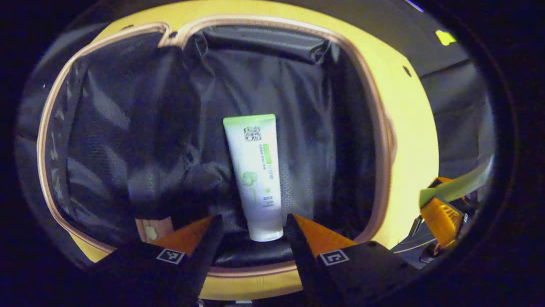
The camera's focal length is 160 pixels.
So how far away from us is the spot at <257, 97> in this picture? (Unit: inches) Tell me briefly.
The distance between the lens and the spot at <257, 97> is 6.8 inches.
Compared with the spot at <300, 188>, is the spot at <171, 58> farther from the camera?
no
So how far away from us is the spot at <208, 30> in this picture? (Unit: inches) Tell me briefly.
The spot at <208, 30> is at a depth of 4.6 inches.
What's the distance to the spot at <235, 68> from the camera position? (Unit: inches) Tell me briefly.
The camera sees the spot at <235, 68> at a depth of 6.5 inches.
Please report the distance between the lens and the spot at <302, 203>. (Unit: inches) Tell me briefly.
The camera is separated from the spot at <302, 203> by 7.3 inches.
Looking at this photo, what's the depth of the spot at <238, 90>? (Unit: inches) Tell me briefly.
The distance from the camera to the spot at <238, 90> is 6.6 inches.
